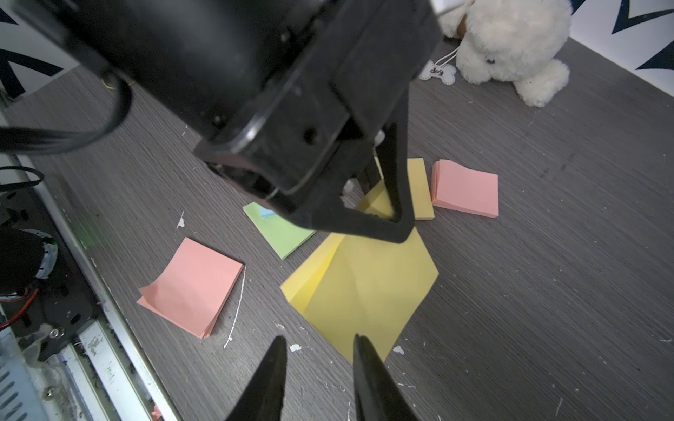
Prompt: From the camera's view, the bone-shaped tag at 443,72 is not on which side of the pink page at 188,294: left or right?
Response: Left

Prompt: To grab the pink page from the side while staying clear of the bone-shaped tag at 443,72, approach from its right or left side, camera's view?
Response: Left

